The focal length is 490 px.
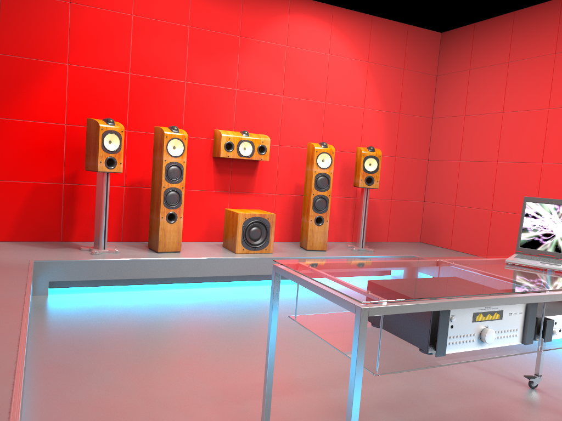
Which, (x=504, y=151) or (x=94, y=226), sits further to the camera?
(x=504, y=151)

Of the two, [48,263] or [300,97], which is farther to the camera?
[300,97]

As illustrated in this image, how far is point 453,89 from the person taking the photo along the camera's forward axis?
18.2 ft

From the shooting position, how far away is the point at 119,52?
422cm

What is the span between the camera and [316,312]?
3.54 m

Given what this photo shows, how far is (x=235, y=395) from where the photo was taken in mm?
2166

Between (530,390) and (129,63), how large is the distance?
12.6ft

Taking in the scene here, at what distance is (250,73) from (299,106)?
24.4 inches

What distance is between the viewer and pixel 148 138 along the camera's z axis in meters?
4.40

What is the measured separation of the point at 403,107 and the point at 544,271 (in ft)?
13.0

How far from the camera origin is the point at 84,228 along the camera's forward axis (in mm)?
4253

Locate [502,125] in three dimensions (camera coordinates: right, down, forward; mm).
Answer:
(2242, -858, 4926)

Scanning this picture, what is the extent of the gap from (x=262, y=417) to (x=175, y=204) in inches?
98.7

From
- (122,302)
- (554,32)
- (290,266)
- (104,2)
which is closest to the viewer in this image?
(290,266)

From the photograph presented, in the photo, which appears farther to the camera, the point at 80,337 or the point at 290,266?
the point at 80,337

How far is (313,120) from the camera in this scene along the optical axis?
5.12 metres

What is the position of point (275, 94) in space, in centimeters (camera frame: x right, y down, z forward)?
(-6, -117, 490)

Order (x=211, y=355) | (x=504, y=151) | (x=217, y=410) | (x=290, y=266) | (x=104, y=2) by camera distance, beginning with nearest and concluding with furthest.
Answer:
(x=290, y=266), (x=217, y=410), (x=211, y=355), (x=104, y=2), (x=504, y=151)

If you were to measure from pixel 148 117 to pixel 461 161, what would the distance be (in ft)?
11.0

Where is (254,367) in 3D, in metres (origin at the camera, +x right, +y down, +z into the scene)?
(-0.14, 0.80, 2.49)

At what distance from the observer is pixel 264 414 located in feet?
5.86

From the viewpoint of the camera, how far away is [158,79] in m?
4.39

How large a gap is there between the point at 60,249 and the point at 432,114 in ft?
14.1
